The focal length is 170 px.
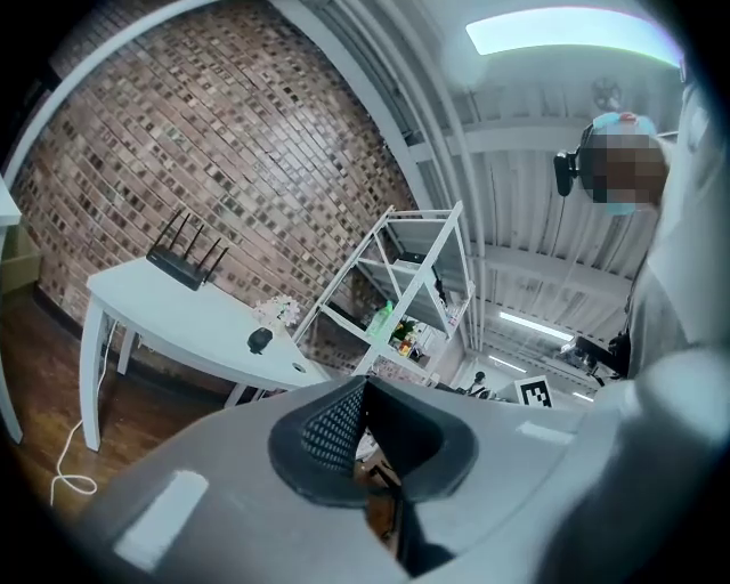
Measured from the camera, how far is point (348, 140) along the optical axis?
990mm

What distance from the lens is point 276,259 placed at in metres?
0.945

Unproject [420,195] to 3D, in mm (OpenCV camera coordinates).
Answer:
(599, -1013, 1634)

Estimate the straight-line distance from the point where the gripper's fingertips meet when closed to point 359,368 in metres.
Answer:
0.682

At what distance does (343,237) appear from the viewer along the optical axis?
1.204 metres

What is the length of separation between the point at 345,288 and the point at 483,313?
2.990 m

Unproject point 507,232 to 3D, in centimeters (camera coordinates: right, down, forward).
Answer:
(185.5, -76.8, 178.6)

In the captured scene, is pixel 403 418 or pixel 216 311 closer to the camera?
pixel 403 418

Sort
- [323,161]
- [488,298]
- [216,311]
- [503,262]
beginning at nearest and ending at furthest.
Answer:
[216,311] → [323,161] → [503,262] → [488,298]

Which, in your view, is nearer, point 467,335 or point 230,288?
point 230,288

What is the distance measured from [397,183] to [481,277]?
1764 millimetres

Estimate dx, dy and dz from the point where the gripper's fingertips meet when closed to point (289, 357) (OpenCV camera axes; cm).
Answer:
(-32.6, 23.1, 56.8)

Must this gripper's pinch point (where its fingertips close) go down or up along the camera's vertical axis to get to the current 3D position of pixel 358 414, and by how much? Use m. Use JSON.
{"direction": "down", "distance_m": 0.023}

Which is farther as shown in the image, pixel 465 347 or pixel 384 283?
pixel 465 347

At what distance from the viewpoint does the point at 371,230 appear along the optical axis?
4.225 ft

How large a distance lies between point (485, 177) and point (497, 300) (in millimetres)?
2578

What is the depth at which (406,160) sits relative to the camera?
4.525ft

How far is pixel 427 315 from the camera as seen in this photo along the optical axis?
1314 mm

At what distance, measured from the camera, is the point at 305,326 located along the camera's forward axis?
112.9 centimetres

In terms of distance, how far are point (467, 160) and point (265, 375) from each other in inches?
73.86

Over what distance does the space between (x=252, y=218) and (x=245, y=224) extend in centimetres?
4.8

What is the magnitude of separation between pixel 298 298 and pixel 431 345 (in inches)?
101.68

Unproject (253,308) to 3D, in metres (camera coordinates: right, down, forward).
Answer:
(-0.650, 0.102, 0.919)

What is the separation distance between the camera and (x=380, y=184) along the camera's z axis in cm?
127.5

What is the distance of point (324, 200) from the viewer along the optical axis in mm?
1032

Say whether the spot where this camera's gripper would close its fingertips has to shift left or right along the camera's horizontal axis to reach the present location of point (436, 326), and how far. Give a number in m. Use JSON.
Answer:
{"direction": "right", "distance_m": 0.620}

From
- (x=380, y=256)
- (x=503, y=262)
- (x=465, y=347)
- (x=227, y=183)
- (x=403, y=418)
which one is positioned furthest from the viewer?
(x=465, y=347)
